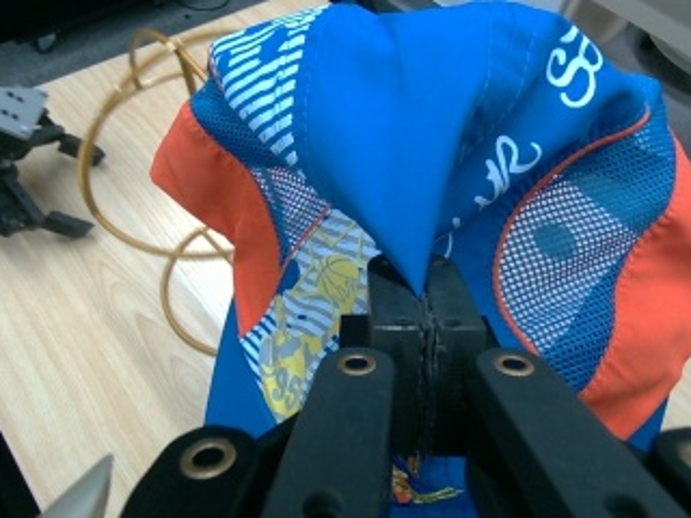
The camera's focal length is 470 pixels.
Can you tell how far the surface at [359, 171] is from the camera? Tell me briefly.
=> 0.101 m, roughly.
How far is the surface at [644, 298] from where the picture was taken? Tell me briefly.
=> Approximately 0.125 m.
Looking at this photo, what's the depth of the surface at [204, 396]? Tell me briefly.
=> I'd say 0.400 m.
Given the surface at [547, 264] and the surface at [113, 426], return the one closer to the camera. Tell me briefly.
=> Looks like the surface at [547, 264].
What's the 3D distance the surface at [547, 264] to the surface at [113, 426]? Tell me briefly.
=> Estimated: 0.379 m.
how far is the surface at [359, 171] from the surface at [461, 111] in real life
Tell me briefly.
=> I get 0.024 m.
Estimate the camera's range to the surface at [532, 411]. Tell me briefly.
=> Depth: 0.059 m.
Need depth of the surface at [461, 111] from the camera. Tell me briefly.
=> The depth is 0.094 m.
